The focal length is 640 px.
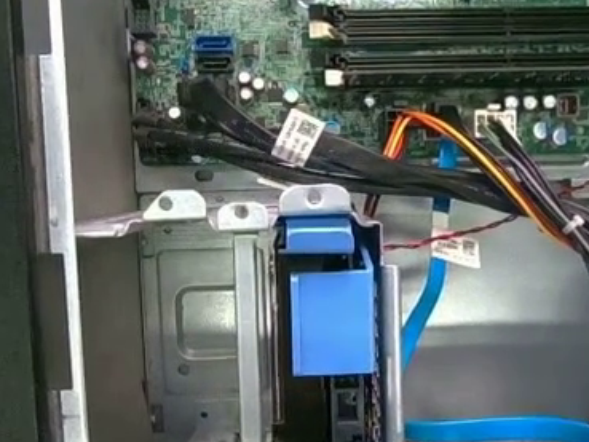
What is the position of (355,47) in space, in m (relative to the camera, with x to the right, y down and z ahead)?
(0.028, -0.079, 0.289)

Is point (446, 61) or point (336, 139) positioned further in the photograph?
point (446, 61)

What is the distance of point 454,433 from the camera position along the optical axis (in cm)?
19.3

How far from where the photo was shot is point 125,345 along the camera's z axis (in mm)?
277

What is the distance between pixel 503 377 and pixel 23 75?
0.271 m

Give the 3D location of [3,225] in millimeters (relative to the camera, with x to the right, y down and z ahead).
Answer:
(-64, 1, 141)

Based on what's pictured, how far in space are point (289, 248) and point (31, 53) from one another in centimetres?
7.3

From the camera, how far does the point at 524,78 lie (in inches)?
11.36

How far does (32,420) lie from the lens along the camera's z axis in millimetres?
144

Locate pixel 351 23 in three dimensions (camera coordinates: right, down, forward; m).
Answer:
(0.026, -0.090, 0.288)

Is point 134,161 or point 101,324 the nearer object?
point 101,324

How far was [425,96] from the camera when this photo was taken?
291 mm

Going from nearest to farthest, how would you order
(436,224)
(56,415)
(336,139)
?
(56,415)
(336,139)
(436,224)

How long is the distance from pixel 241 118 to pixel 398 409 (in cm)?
12.1

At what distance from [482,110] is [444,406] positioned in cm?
15.3

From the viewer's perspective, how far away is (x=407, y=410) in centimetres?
32.4

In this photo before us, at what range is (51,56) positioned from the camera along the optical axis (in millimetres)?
146

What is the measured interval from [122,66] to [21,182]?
150 millimetres

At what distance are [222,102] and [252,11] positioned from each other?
2.95 inches

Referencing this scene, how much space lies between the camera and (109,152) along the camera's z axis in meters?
0.253

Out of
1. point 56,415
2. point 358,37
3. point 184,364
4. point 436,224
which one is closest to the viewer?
point 56,415

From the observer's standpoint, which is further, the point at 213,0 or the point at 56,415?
the point at 213,0

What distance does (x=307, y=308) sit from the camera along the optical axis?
15.9 cm
